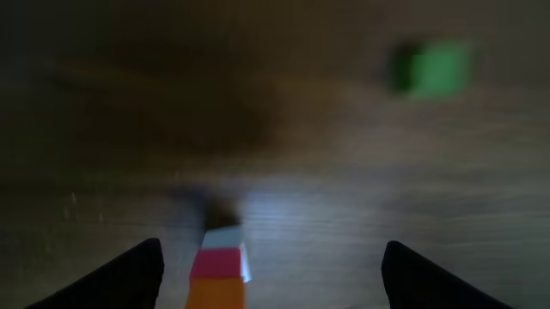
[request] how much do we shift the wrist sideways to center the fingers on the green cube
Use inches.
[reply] 3.4 inches to the right.
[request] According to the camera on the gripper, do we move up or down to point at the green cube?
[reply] Up.
